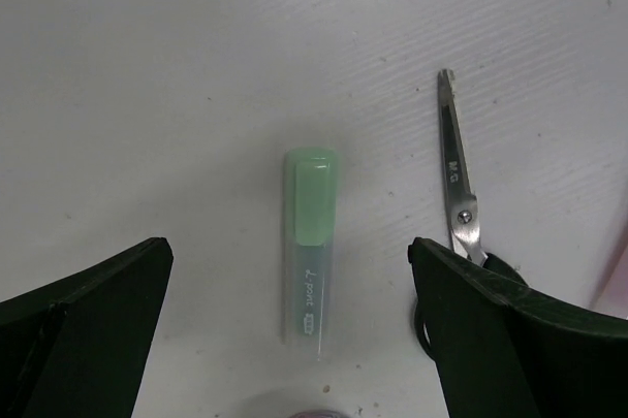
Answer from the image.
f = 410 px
[request] Picture a shutter sliding down over the image from the top. Which gets covered first: the pink highlighter at pixel (616, 299) or the black-handled scissors?
[reply] the black-handled scissors
[request] Putting the pink highlighter at pixel (616, 299) and the green highlighter at pixel (310, 167) in a lunchbox without changing their sideways order in the image, on which side does the pink highlighter at pixel (616, 299) end up: left or right?
[reply] right
[request] Going by the picture, should the pink highlighter at pixel (616, 299) be shifted left or right to make it less off-centre?
[reply] left
[request] Were the green highlighter at pixel (310, 167) and the black-handled scissors swapped, would the camera then see the green highlighter at pixel (310, 167) to the right or left of the black-handled scissors?
[reply] right
[request] With y growing downward, would a filter keeping objects whose y is greater than the y of the black-handled scissors keep the pink highlighter at pixel (616, 299)?
[reply] yes
[request] After mirroring the image left-to-right, on which side of the gripper, left or right, would the black-handled scissors sit?
[reply] left
